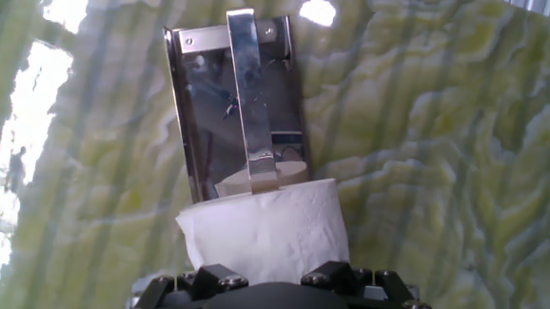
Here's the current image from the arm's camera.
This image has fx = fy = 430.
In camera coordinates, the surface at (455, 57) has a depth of 37 centimeters.
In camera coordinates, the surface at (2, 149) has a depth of 35 centimeters.
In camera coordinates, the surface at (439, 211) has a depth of 37 centimeters.
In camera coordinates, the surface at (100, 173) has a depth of 35 centimeters.
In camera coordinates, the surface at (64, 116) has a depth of 35 centimeters.
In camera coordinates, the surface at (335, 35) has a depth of 36 centimeters.
